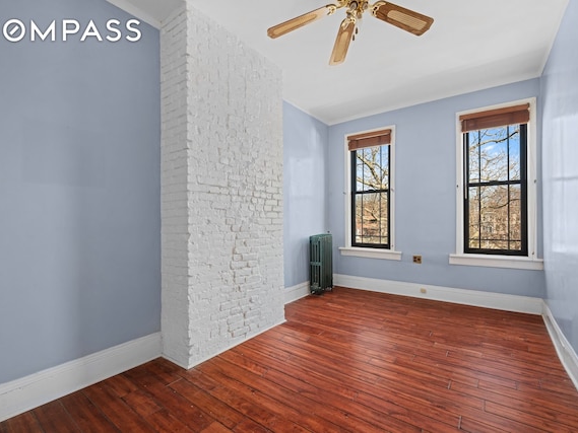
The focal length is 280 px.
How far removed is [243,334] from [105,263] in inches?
52.7

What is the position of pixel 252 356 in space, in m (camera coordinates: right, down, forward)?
(-0.31, 1.17, 2.35)

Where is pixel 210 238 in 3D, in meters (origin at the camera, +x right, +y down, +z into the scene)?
(-0.66, 0.19, 2.36)

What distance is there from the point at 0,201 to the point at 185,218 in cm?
106

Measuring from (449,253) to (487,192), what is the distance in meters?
0.91

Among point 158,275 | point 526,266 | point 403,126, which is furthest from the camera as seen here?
point 403,126

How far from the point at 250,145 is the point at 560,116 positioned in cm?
271

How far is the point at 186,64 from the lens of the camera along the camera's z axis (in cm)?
220

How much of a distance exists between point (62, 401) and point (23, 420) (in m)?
0.19

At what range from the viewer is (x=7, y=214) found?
1.64m

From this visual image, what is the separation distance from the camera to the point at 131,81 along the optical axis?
2207mm

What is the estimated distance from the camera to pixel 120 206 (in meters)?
2.13

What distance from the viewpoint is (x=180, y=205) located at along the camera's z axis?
2230mm

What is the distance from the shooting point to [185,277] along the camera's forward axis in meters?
2.19

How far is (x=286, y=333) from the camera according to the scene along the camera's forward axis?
2.81 meters

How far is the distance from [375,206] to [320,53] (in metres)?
2.45

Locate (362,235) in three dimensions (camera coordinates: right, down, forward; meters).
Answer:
(1.19, 0.32, 4.63)

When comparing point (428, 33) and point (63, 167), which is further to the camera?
point (428, 33)

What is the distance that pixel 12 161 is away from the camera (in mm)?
1653

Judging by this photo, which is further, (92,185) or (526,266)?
(526,266)

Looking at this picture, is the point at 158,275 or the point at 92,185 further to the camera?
the point at 158,275

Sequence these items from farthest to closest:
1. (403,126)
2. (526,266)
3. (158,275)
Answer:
(403,126) > (526,266) > (158,275)

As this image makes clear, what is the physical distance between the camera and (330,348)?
8.12 ft
